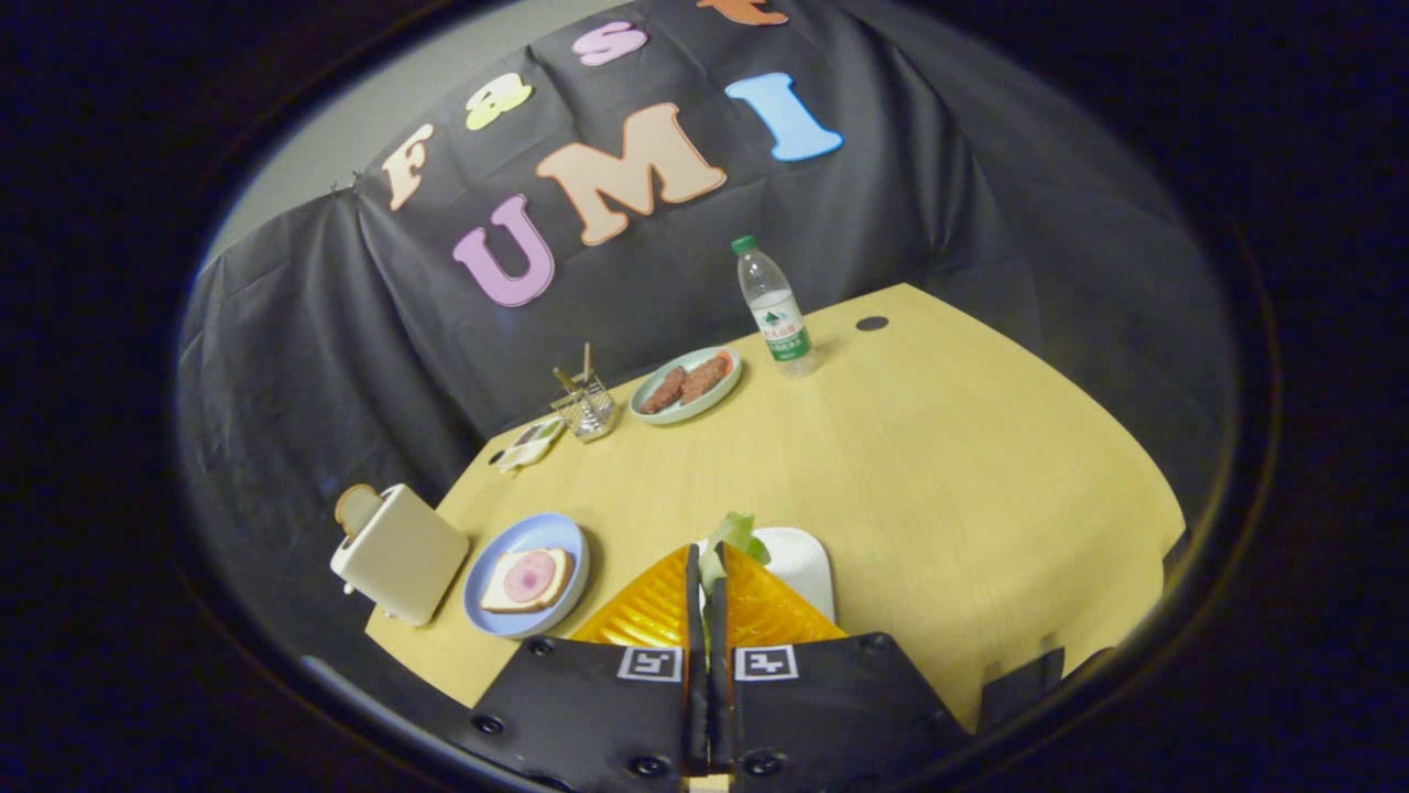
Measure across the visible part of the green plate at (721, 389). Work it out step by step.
True size ≈ 22.1 cm
Edges: (633, 413), (741, 359)
Size in pixels = √((741 - 633)² + (413 - 359)²) = 121 px
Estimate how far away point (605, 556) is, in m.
0.365
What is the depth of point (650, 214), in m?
0.717
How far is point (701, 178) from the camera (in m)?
0.656
